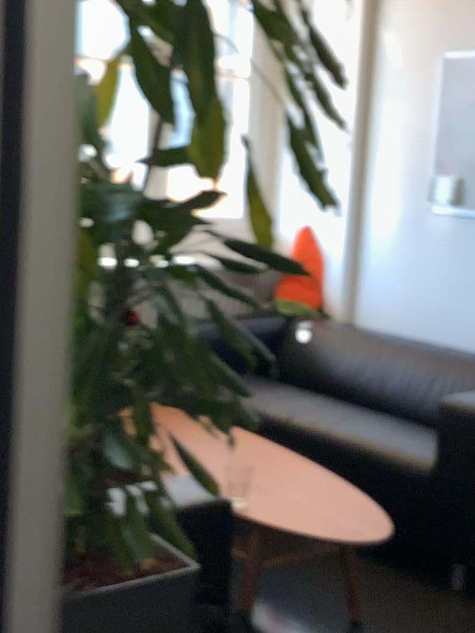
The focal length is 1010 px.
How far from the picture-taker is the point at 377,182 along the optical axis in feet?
15.7

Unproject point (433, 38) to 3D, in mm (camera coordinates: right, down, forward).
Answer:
(874, -1241, 4417)

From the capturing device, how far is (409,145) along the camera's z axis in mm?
4578

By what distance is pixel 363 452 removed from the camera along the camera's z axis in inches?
142

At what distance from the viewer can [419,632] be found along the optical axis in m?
3.12

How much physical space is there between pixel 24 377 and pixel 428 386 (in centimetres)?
324

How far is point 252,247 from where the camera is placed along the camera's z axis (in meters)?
1.57

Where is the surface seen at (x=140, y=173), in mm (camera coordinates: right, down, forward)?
(-168, -249, 1738)

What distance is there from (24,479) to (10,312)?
4.4 inches

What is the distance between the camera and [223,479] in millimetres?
2937

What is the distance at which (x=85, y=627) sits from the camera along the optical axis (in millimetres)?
1572

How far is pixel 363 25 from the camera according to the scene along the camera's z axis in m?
4.65

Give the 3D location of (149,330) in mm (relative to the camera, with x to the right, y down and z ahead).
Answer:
(-126, 20, 1453)

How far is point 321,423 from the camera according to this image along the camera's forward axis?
376 cm
